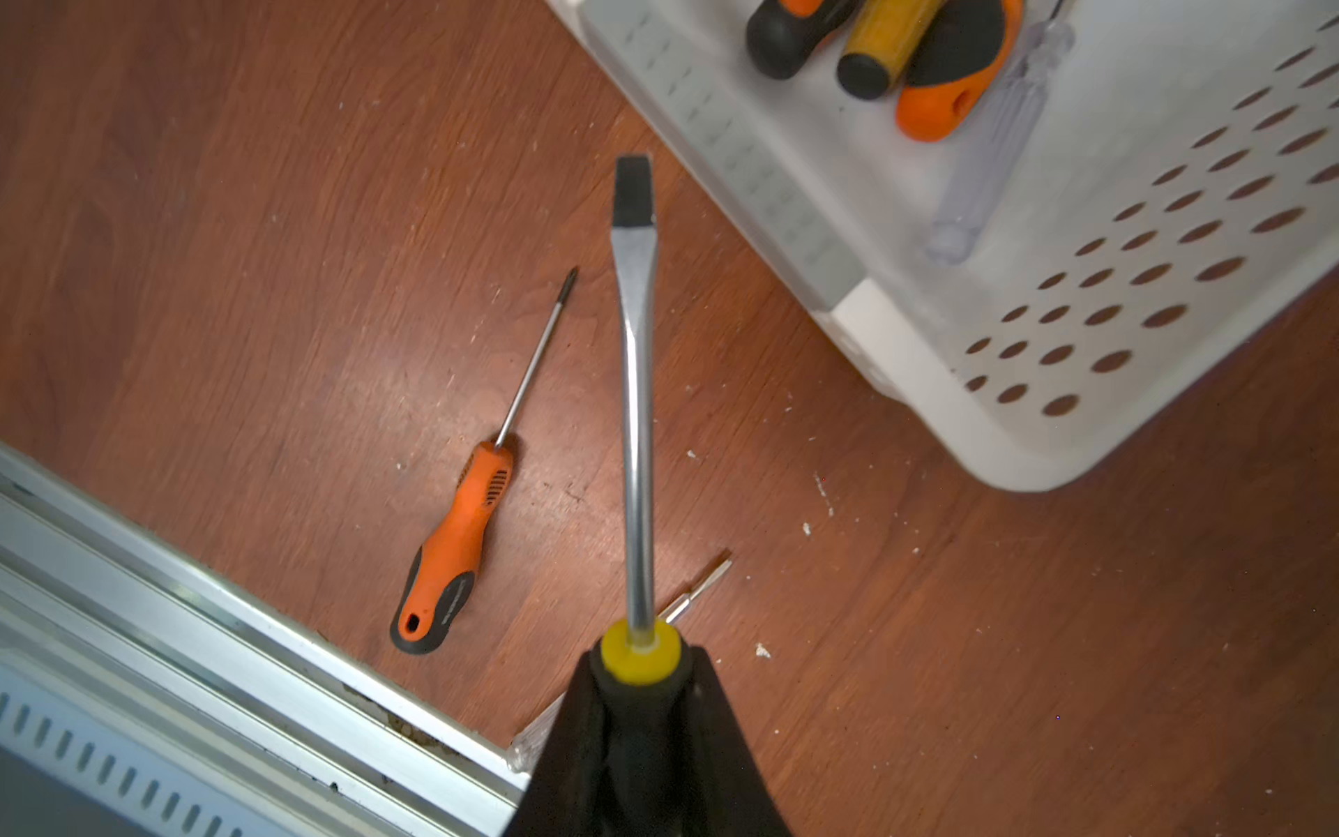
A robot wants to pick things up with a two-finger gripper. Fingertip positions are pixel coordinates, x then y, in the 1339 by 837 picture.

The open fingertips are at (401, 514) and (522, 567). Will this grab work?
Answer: Yes

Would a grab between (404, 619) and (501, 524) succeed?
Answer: No

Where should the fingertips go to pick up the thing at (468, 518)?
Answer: [[410, 514], [515, 562]]

